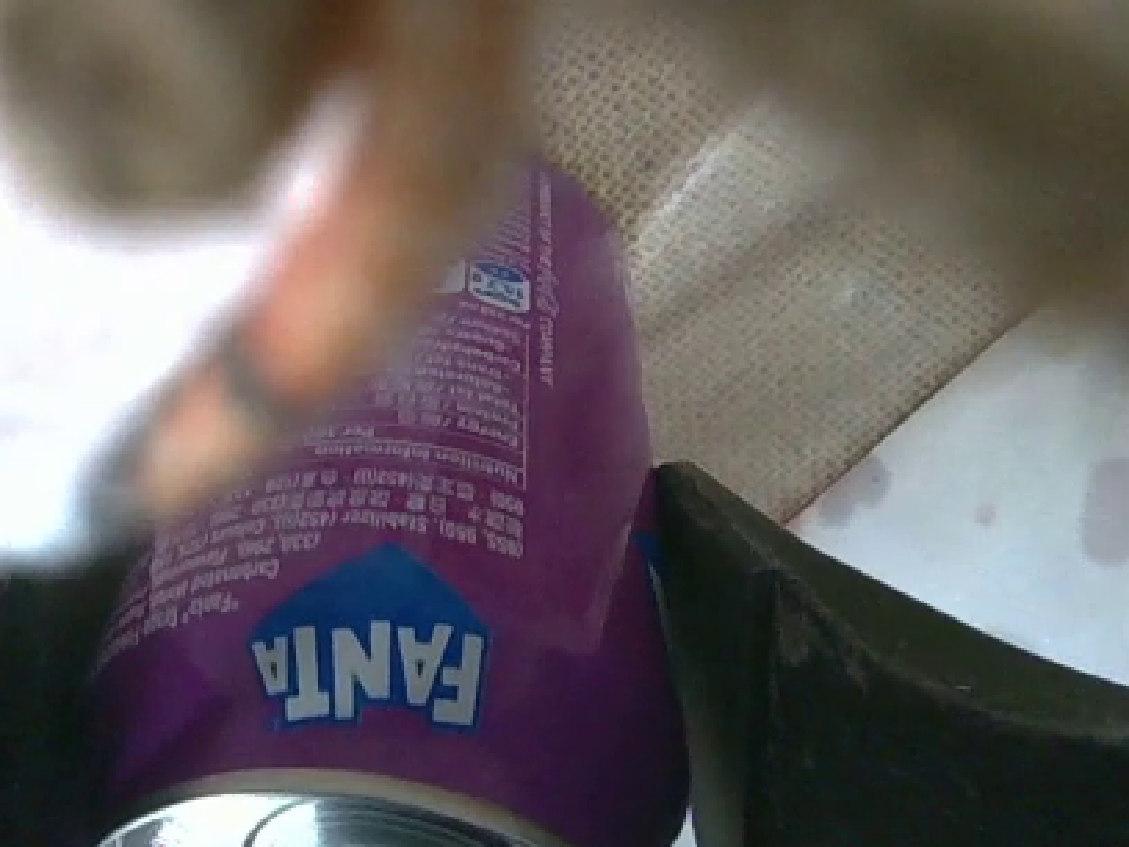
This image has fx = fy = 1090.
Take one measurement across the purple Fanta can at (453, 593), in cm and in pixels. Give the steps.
Actual size ≈ 5.1 cm
Edges: (125, 593), (654, 593)
Size in the image = 654 − 125 = 529 px
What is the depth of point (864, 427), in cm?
19.4
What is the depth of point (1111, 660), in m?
0.14
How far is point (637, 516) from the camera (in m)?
0.12
